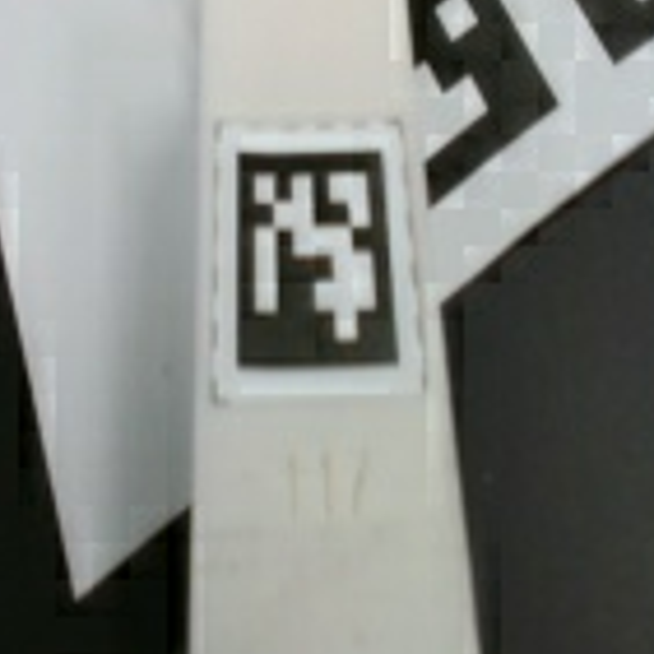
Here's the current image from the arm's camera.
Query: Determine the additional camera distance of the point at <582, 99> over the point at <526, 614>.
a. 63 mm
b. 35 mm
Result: b
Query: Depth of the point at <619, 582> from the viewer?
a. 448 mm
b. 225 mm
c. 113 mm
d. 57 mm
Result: c
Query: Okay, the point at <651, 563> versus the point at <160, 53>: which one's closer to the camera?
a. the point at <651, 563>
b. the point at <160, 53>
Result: a
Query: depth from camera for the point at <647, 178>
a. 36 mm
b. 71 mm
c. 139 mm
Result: c
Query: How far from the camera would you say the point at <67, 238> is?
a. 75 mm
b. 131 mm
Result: b
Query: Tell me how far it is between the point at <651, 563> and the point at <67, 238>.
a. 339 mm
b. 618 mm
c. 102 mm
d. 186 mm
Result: c
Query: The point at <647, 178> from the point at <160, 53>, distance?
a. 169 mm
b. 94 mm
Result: b
